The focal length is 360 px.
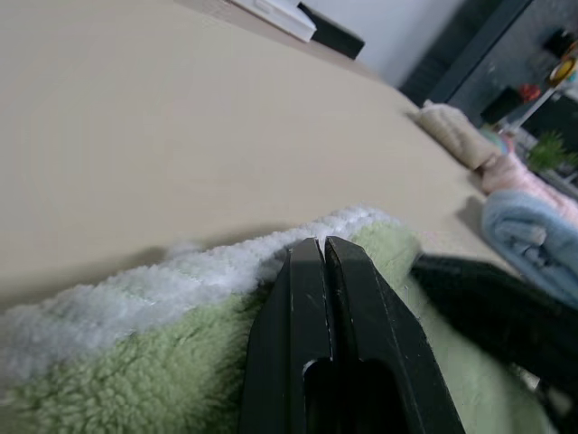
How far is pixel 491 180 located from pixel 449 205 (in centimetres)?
17.8

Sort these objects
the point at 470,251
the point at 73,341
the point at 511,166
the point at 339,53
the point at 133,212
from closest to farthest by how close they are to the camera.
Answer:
the point at 73,341, the point at 133,212, the point at 470,251, the point at 511,166, the point at 339,53

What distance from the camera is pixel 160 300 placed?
0.224 feet

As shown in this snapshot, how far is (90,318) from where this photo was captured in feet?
0.204

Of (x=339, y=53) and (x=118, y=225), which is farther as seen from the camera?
(x=339, y=53)

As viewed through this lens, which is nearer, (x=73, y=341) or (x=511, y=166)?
(x=73, y=341)

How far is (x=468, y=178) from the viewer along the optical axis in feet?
1.574

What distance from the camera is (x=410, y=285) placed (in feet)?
0.481

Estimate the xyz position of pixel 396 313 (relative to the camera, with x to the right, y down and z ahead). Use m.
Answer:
(0.020, 0.018, 0.067)

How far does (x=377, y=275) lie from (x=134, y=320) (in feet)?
0.159

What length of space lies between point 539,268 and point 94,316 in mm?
346

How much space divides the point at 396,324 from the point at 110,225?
8.9cm

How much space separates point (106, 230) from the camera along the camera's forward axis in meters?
0.108

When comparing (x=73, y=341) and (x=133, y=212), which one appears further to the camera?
(x=133, y=212)

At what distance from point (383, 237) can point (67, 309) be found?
0.105 metres

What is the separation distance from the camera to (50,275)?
0.087 meters

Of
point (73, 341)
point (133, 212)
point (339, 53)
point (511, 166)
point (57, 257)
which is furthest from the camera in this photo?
point (339, 53)

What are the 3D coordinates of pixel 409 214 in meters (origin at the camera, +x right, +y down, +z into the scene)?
(0.089, -0.003, 0.261)

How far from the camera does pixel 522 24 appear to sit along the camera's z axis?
3.369 feet

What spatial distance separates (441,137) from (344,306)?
0.543m

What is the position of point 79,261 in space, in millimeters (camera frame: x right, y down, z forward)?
(-56, 11, 94)

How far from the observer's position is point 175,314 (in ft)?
0.227

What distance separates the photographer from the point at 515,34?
3.435ft
